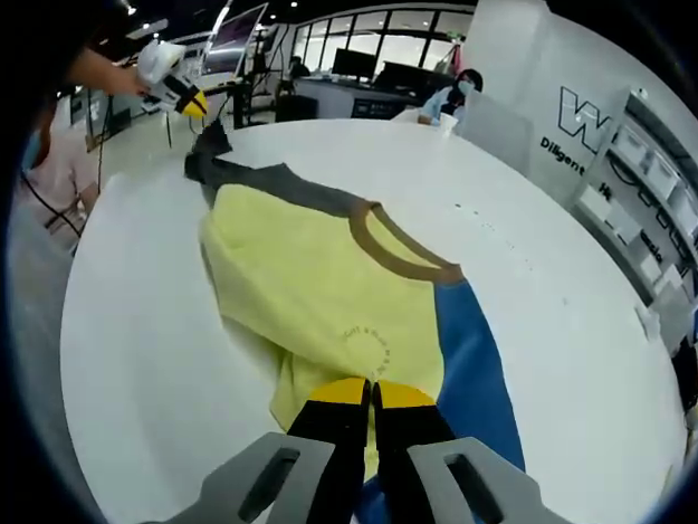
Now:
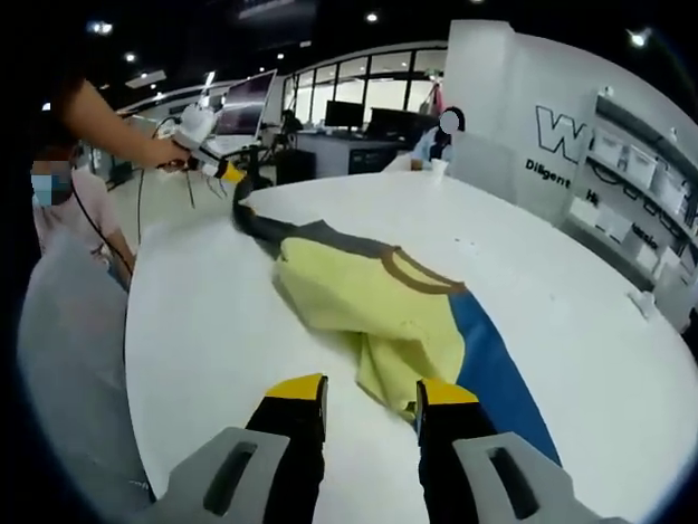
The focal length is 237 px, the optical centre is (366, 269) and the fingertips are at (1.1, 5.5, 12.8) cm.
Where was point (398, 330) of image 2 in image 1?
[339, 347]
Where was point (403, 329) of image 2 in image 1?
[351, 342]
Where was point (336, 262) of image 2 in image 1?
[283, 221]
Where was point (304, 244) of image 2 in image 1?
[244, 193]
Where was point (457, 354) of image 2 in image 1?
[434, 386]
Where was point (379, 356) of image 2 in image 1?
[298, 381]
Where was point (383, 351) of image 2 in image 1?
[306, 376]
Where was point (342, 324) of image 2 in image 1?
[261, 329]
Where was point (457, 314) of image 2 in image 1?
[442, 314]
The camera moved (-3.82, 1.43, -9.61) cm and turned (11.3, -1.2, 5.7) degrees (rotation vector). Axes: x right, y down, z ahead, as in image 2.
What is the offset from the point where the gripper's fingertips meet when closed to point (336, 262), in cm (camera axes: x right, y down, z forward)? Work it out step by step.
Same point in image 1: (283, 221)
Lens distortion: too large to triangulate
Depth ≈ 31.9 cm
Right of the camera ≈ -4.0 cm
Down from the camera ≈ -1.1 cm
From the fingertips = (right, down, depth) − fingertips = (-4.0, -1.1, 31.9) − (1.1, 5.5, 12.8) = (-5.1, -6.6, 19.1) cm
Between the fingers? no
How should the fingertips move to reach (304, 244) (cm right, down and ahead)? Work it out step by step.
Same point in image 1: (244, 193)
Lens distortion: too large to triangulate
Depth ≈ 31.2 cm
Right of the camera ≈ -8.4 cm
Down from the camera ≈ -3.5 cm
From the fingertips = (right, down, depth) − fingertips = (-8.4, -3.5, 31.2) − (1.1, 5.5, 12.8) = (-9.5, -9.0, 18.4) cm
Between the fingers? no
